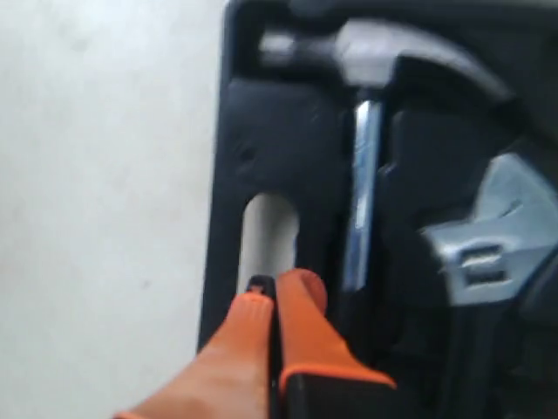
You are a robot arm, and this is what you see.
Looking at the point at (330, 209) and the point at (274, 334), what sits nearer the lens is the point at (274, 334).
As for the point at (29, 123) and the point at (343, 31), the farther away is the point at (29, 123).
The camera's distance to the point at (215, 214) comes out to 16.2 cm.
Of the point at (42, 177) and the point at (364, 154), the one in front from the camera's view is the point at (364, 154).
